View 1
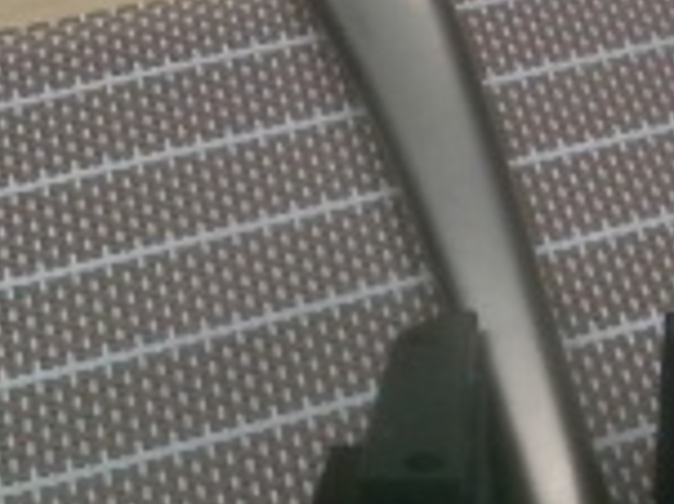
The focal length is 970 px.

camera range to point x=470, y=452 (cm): 7.4
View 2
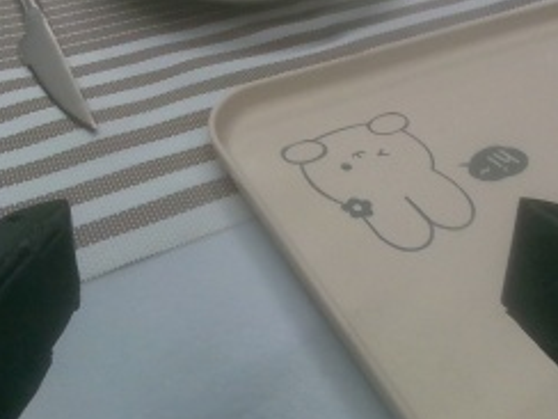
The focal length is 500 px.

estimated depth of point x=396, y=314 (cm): 17.5
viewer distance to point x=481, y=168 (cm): 22.5
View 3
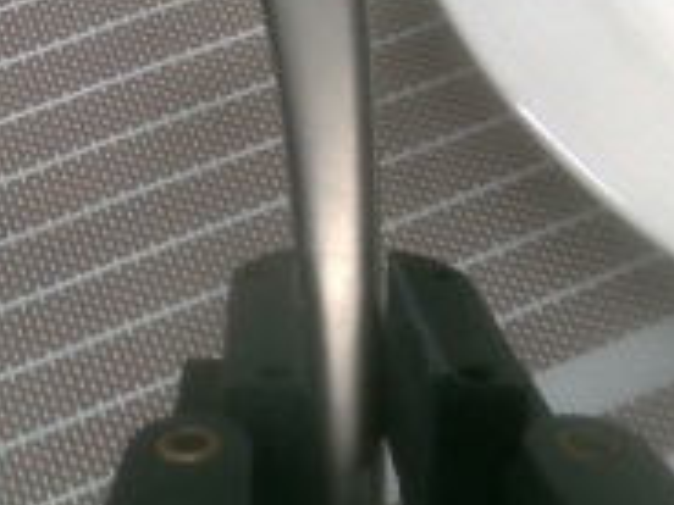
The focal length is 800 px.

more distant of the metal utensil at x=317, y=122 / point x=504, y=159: point x=504, y=159
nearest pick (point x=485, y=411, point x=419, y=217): point x=485, y=411
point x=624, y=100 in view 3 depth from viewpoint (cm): 13.9
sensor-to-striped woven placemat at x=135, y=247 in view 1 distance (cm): 12.4
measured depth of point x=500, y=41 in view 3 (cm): 13.6
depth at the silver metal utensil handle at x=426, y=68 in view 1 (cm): 12.6
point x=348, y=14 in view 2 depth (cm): 31.3
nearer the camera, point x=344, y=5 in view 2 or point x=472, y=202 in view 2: point x=472, y=202 in view 2
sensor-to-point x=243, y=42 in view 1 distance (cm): 13.5
